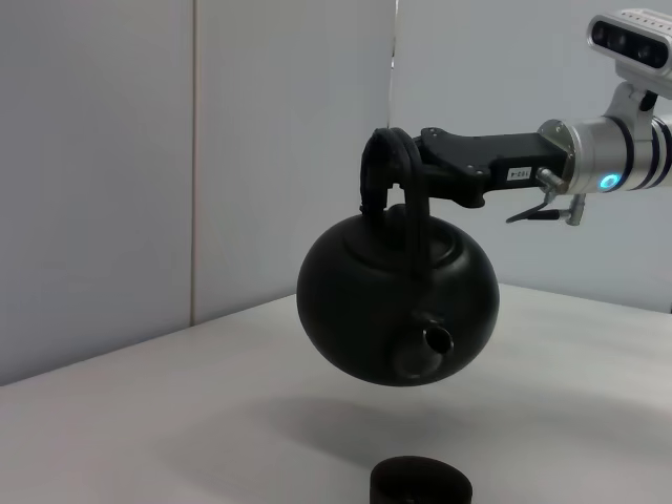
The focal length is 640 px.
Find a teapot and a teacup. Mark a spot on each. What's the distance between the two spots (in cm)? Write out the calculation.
Teapot: pixel (398, 305), depth ≈ 34.8 cm
Teacup: pixel (420, 484), depth ≈ 34.3 cm
Gap in the image plane ≈ 9.6 cm
Depth gap = 34.8 - 34.3 = 0.5 cm
Total distance = √(gap in the image plane² + depth gap²) = √(9.6² + 0.5²) = 9.6 cm
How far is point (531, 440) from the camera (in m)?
0.436
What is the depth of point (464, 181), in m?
0.384
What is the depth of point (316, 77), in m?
0.762
